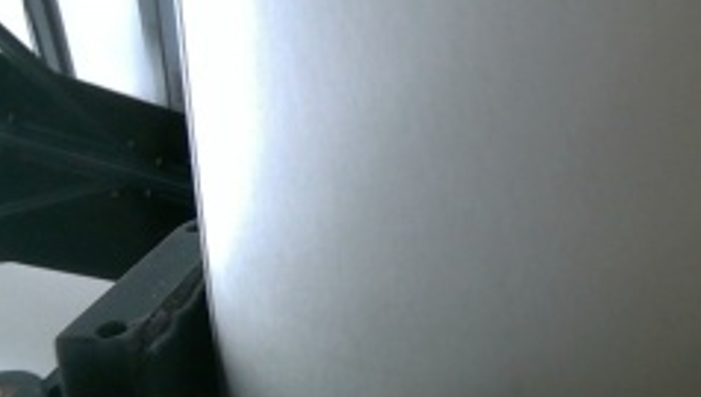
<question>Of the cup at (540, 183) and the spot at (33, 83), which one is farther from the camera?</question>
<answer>spot at (33, 83)</answer>
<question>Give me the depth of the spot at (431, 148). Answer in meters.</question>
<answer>0.056</answer>
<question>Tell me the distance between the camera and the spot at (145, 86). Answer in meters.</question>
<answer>1.991</answer>
